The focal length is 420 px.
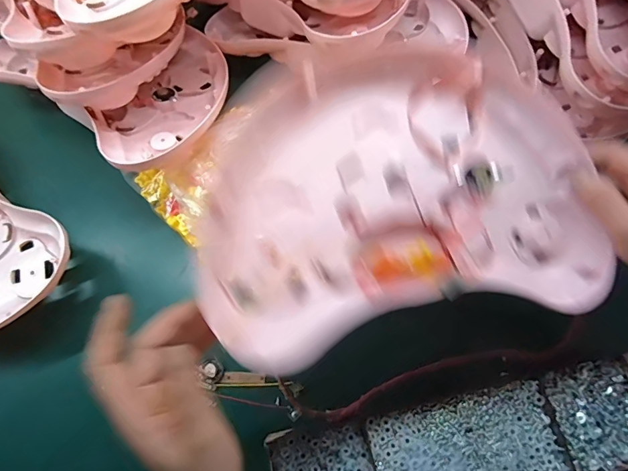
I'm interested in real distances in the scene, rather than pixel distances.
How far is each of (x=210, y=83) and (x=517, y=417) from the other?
529 millimetres

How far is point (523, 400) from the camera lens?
420mm

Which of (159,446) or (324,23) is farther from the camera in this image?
(324,23)

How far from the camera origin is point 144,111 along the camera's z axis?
50.7cm

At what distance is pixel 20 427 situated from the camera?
46.4 centimetres

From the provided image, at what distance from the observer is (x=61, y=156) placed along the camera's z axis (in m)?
0.605

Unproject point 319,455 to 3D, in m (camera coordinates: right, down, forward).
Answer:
(0.004, 0.224, 0.411)

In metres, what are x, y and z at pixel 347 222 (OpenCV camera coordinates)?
(0.026, -0.010, 0.339)

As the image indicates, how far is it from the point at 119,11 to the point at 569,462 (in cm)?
62.2

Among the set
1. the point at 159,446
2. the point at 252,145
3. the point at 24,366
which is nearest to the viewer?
the point at 159,446

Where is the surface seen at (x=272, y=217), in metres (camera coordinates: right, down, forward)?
(-0.033, -0.014, 0.323)

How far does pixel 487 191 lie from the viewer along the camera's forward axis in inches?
14.33

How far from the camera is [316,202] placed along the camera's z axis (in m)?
0.335

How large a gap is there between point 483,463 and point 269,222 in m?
0.316

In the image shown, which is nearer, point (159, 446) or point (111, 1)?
point (159, 446)

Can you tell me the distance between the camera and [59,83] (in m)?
0.456

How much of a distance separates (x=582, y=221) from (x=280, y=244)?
0.864 feet

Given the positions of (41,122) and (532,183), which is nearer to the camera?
(532,183)

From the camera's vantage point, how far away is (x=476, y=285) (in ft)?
1.089

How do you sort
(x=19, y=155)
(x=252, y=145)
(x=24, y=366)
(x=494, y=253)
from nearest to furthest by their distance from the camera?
(x=252, y=145), (x=494, y=253), (x=24, y=366), (x=19, y=155)

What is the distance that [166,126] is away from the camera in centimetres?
50.1

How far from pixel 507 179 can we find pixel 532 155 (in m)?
0.032

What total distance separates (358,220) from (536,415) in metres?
0.275
